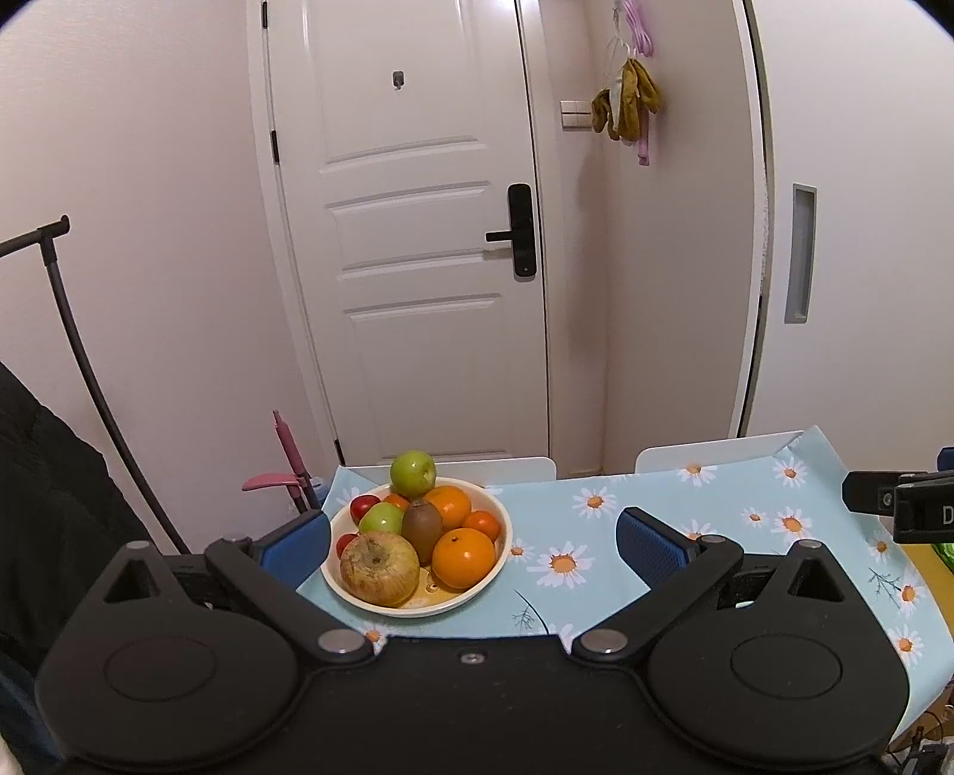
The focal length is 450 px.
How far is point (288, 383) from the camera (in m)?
1.366
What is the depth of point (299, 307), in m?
1.350
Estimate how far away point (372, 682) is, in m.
0.052
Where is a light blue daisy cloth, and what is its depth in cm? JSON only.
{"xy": [564, 577], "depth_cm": 42.4}
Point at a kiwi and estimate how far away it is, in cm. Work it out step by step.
Location: (422, 526)
Edge pixels: (402, 523), (438, 538)
Span in pixels = sqrt((438 - 402)^2 + (538 - 523)^2) = 39 px
Real span ≈ 3.9 cm
Depth = focal length * real span / span in pixels = 450 * 3.9 / 39 = 45.0 cm
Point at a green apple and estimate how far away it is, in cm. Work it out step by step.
Location: (412, 469)
Edge pixels: (390, 474), (436, 474)
Span in pixels = 436 - 390 = 46 px
Real span ≈ 5.2 cm
Depth = focal length * real span / span in pixels = 450 * 5.2 / 46 = 50.9 cm
